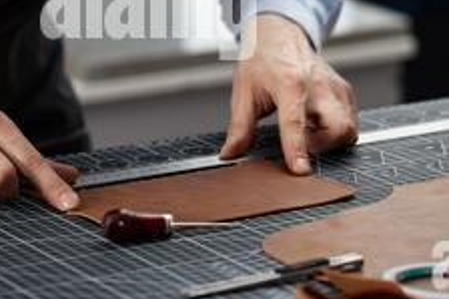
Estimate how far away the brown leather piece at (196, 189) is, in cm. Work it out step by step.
Opposite edges: (82, 217), (326, 176)
Real size ~ 18.6 cm
Size in the image = sqrt((326 - 82)**2 + (217 - 176)**2) = 247 px
Focal length ~ 2320 px
Distance = focal length * real size / size in the image = 2320 * 18.6 / 247 = 174.7 cm
